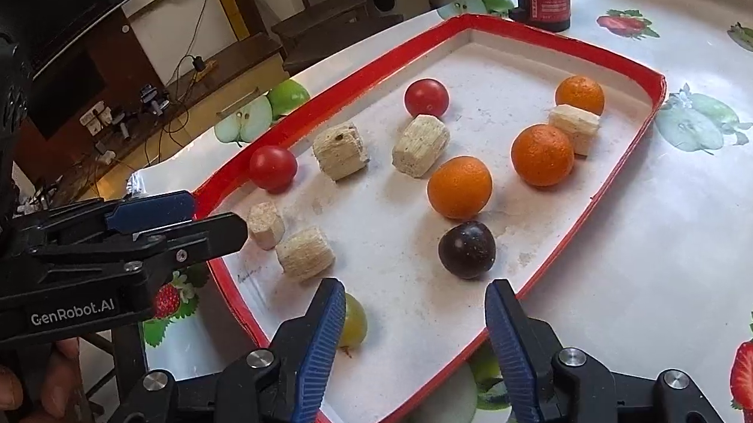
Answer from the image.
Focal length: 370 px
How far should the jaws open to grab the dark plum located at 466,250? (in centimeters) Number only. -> 2.8
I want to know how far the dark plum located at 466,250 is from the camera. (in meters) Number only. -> 0.168
